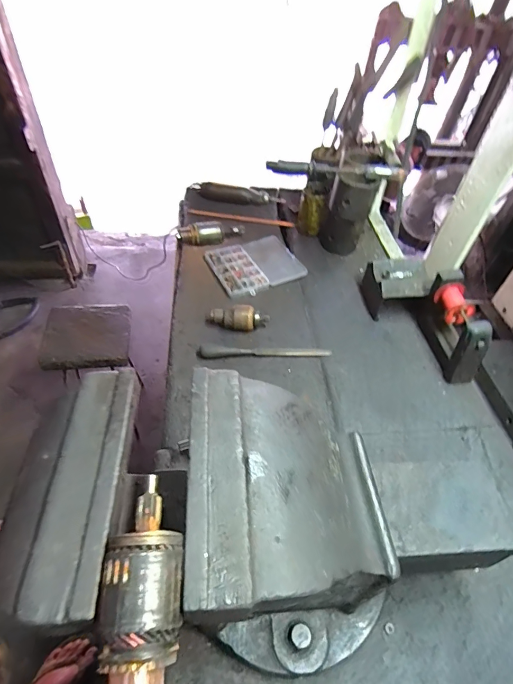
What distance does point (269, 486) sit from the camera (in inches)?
12.62

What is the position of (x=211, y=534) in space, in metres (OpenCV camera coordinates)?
(-0.032, 0.138, 0.281)

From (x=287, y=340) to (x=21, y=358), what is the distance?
4.703ft

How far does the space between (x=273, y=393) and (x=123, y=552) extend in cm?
19.2

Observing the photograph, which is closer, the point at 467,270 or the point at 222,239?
the point at 222,239

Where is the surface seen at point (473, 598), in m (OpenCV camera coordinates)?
(0.283, 0.334, 0.511)

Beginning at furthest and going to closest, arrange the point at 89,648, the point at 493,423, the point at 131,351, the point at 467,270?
the point at 467,270 → the point at 131,351 → the point at 89,648 → the point at 493,423

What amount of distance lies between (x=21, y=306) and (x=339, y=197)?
1.742 metres

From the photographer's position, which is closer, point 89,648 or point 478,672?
point 478,672

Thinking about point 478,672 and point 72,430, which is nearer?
point 72,430

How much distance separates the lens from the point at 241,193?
116.6cm

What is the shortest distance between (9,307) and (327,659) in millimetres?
2031

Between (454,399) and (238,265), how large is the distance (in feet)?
1.813

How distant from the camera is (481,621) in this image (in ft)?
1.627

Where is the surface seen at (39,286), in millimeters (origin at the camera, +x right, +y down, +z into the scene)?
(-1105, -284, 1992)

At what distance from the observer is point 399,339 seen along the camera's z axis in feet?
2.649

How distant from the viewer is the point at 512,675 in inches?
18.19

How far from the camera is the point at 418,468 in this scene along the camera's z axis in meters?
0.458

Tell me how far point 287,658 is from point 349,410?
0.371 metres

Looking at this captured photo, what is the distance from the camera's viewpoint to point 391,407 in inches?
27.76

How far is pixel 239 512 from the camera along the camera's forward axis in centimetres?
29.5

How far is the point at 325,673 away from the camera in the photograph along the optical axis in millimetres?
444

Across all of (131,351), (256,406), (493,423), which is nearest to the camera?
(256,406)
